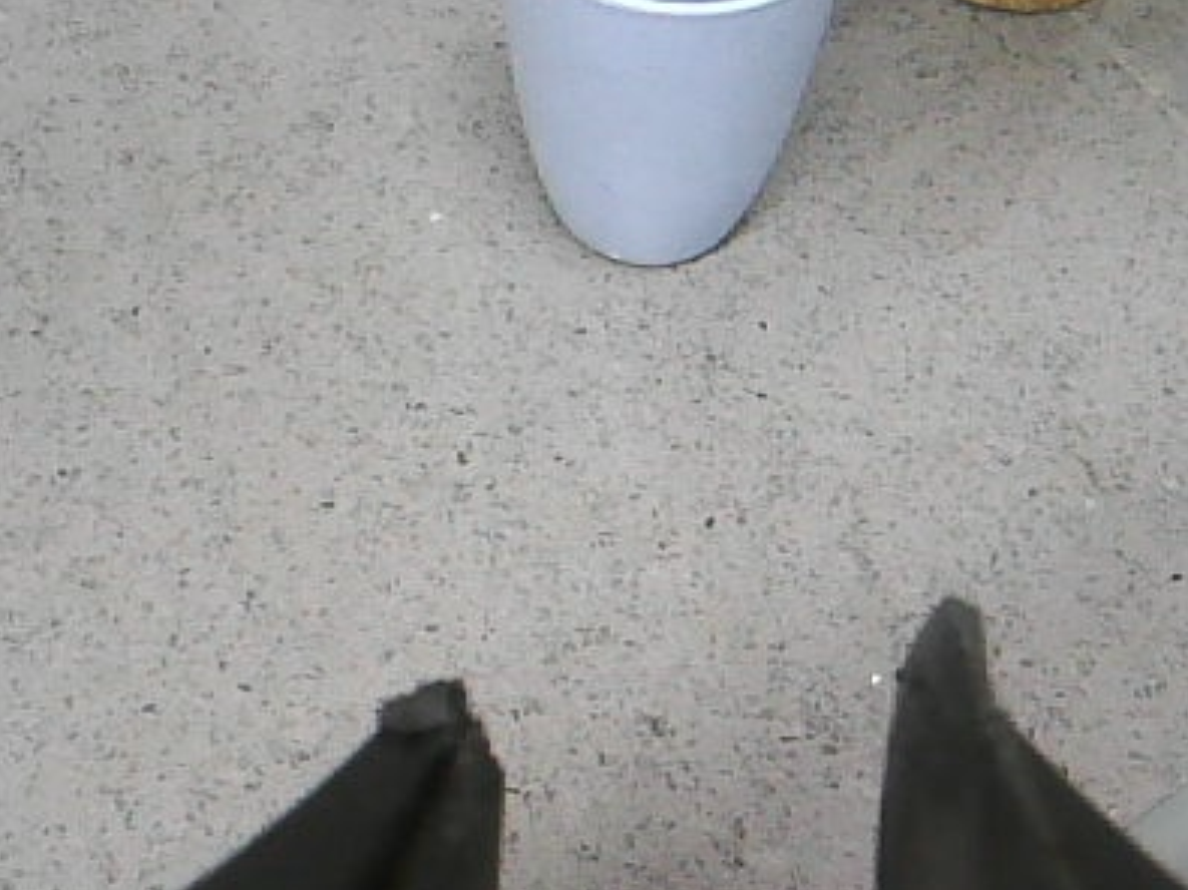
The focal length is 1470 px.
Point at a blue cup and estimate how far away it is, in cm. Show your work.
Pixel: (648, 88)
Edge pixels: (509, 33), (825, 33)
Apparent size = 825 - 509 = 316 px
True size: about 6.8 cm
Depth = focal length * true size / apparent size = 1470 * 6.8 / 316 = 31.6 cm
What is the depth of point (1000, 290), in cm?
39.9
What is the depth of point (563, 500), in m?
0.356
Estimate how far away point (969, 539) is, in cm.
36.2
